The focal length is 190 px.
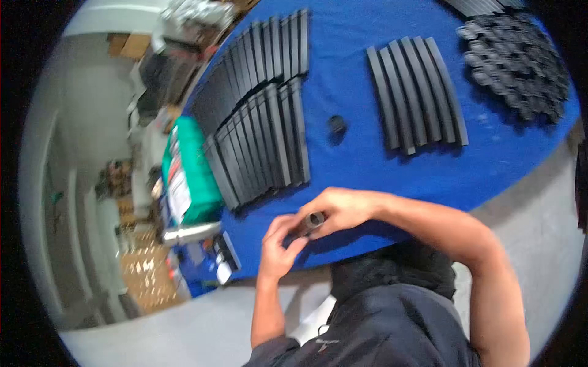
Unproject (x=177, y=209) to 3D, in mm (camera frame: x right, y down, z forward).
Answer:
(-489, 90, 595)

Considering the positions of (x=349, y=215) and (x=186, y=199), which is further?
(x=186, y=199)

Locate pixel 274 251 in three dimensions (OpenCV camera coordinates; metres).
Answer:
(-0.058, 0.125, 0.338)

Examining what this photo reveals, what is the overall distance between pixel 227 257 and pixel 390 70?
78.2 centimetres

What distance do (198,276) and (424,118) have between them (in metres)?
1.53

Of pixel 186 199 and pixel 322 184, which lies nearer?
pixel 322 184

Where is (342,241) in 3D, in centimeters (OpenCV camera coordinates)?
(8.6, 12.5, 40.3)

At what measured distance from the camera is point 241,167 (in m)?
0.49

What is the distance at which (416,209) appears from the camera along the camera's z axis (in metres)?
0.25

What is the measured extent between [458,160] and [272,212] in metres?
0.45

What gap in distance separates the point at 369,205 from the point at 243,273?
56.7 cm

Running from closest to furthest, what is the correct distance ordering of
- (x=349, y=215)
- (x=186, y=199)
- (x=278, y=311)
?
(x=349, y=215) < (x=278, y=311) < (x=186, y=199)

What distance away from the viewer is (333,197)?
11.68 inches

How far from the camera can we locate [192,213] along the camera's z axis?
0.58 metres

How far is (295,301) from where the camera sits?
81.6 centimetres

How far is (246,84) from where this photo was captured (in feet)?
1.44

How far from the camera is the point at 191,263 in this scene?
3.475 ft

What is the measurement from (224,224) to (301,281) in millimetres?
738

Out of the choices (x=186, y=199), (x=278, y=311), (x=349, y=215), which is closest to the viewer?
(x=349, y=215)

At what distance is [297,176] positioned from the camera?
424 mm

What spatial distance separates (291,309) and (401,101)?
35.14 inches

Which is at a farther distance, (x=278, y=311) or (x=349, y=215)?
(x=278, y=311)

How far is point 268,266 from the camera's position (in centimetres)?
33.6
